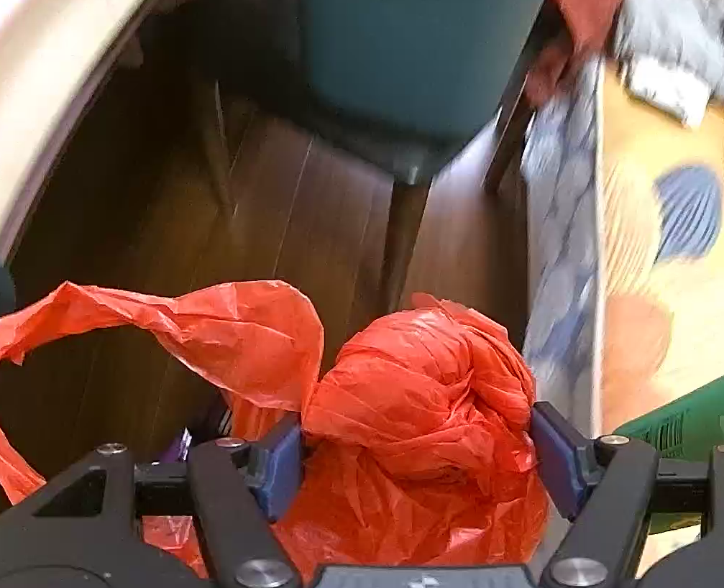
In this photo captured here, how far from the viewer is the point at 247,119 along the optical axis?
107.5cm

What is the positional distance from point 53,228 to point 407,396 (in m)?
1.048

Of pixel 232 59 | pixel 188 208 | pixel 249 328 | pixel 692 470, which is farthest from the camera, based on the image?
pixel 188 208

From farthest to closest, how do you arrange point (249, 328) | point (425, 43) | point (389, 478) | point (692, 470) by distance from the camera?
point (425, 43), point (249, 328), point (389, 478), point (692, 470)

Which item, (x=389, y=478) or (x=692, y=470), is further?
(x=389, y=478)

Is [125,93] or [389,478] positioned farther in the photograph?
[125,93]

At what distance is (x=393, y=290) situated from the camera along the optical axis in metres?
0.751

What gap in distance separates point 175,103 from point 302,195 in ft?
1.322

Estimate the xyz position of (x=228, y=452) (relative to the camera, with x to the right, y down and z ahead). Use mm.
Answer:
(-27, 31, 101)

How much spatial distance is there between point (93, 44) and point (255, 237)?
27.26 inches

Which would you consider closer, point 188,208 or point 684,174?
point 684,174

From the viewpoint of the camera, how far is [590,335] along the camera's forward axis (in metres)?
0.485

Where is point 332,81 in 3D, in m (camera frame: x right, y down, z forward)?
(-0.030, -0.190, 0.459)

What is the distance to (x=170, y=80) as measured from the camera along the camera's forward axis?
113.5 centimetres

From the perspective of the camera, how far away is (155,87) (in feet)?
3.708

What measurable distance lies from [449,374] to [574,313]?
440mm

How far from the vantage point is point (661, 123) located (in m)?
0.567

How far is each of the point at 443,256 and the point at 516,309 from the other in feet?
0.529

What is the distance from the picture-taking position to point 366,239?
0.960 metres

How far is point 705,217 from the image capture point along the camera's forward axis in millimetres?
516

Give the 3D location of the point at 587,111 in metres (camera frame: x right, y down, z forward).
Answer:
(0.279, -0.232, 0.608)

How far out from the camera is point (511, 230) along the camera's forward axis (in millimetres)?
990

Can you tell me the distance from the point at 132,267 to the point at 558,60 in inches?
30.72
